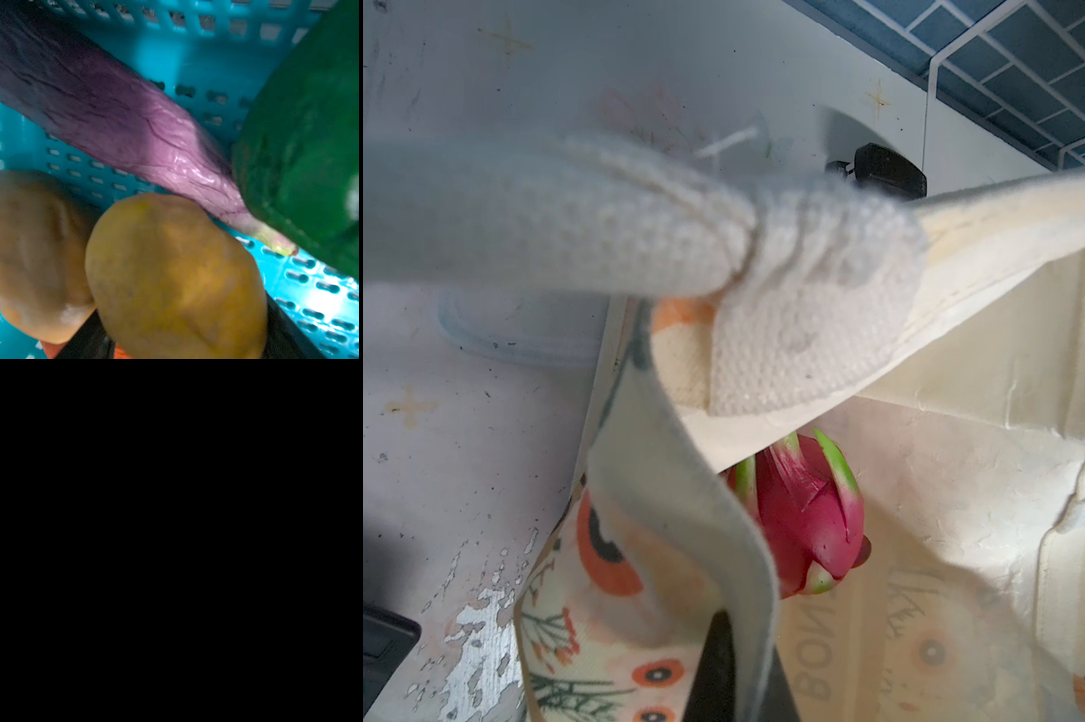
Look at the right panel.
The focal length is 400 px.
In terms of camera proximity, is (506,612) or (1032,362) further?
(506,612)

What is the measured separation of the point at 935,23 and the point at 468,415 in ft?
1.718

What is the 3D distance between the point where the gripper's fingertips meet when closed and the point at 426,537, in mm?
248

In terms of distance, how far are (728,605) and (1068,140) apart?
71.9 cm

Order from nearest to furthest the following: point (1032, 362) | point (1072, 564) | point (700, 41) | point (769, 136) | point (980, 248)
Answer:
point (980, 248), point (1032, 362), point (1072, 564), point (700, 41), point (769, 136)

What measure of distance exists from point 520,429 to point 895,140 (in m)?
0.442

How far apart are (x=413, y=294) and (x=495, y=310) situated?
0.042 metres

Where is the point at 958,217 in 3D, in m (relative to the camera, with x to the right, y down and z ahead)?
(0.038, -0.022, 0.066)

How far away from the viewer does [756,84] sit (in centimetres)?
35.5

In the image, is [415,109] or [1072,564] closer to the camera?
[1072,564]

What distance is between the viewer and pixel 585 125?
0.957ft

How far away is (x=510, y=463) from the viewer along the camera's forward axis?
269 millimetres

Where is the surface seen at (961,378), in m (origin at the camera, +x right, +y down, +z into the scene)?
(0.084, 0.006, 0.139)

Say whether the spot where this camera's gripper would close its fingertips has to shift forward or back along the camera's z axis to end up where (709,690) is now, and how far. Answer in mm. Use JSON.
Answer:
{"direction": "back", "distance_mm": 27}

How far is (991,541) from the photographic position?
0.227 meters

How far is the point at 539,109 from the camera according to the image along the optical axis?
27.9 centimetres

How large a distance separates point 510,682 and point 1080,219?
367mm

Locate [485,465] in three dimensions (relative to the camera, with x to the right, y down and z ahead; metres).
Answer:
(-0.152, 0.063, 0.263)

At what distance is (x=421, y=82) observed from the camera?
0.251 m

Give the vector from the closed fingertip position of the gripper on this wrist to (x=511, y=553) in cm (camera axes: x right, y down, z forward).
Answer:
(-14.4, 6.4, 17.9)

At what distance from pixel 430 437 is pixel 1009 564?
35.6 centimetres

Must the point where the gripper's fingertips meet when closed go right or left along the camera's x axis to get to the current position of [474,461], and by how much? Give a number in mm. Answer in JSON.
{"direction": "left", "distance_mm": 161}

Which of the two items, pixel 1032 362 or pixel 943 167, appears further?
pixel 943 167

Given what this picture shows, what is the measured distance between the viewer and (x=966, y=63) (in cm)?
44.3

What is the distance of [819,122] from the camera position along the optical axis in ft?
1.263

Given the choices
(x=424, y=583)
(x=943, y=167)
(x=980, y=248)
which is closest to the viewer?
(x=980, y=248)

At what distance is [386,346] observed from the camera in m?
0.241
